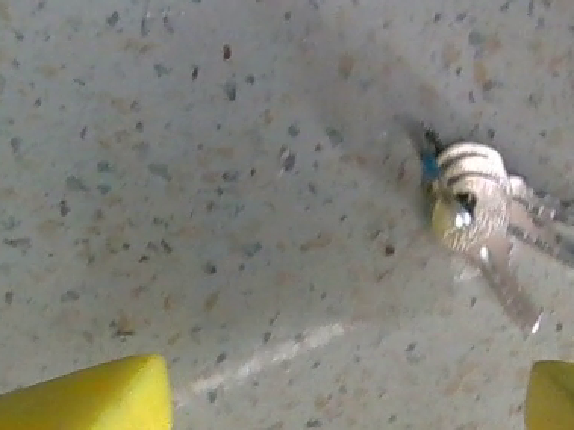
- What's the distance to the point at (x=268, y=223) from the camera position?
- Approximately 11.4 cm.
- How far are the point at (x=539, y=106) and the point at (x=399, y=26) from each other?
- They're about 3.3 cm apart.
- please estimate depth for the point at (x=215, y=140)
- Estimated at 10.9 cm.
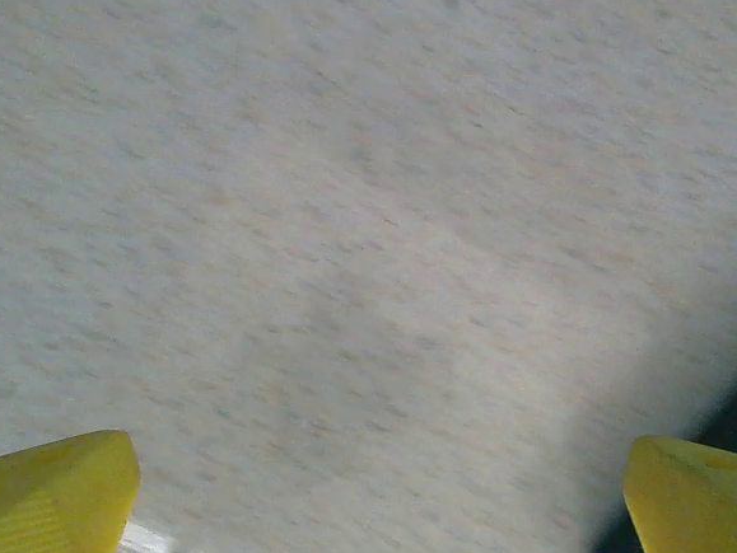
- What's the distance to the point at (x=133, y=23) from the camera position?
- Approximately 20.5 cm.
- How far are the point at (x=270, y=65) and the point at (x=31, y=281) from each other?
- They're about 13.1 cm apart.
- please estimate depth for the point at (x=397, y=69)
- Estimated at 21.0 cm.
